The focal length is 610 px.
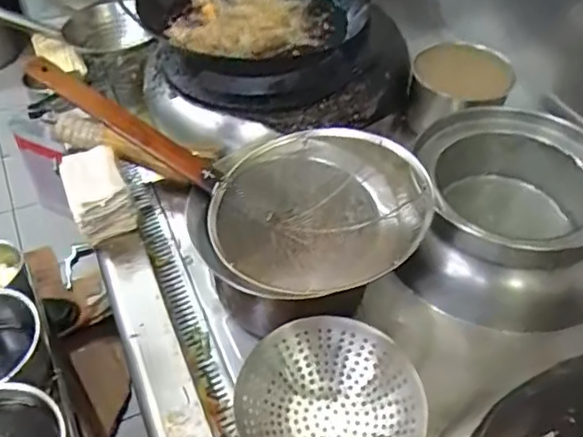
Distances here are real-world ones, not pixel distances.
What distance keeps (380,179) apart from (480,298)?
26.0 cm

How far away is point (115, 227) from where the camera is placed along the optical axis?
0.950 metres

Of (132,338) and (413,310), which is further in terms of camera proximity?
(413,310)

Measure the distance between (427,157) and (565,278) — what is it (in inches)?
10.57

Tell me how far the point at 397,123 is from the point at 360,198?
0.350 meters

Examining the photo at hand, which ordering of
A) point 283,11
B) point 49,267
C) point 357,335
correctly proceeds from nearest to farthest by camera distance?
point 357,335, point 283,11, point 49,267

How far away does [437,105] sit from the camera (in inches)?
44.32

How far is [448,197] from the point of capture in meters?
1.021

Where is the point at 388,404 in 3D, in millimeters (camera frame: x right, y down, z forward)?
(122, 234, 776)

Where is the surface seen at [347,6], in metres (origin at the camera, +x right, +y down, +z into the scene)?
(0.104, -0.398, 1.169)

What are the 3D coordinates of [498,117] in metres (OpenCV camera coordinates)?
(0.327, -0.159, 0.992)

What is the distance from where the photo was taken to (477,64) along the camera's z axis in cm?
123.5

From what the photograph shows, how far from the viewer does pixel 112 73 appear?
1259mm

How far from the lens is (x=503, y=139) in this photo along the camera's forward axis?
0.986 metres

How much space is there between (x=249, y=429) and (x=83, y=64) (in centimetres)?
93.6

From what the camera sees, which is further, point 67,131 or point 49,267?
point 49,267

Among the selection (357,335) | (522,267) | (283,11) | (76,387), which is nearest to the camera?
(357,335)

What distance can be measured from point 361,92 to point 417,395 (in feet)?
1.845

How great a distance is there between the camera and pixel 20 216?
6.443 feet

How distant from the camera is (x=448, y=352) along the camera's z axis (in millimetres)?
933

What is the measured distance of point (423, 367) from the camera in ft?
3.028

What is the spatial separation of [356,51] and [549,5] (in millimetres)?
617
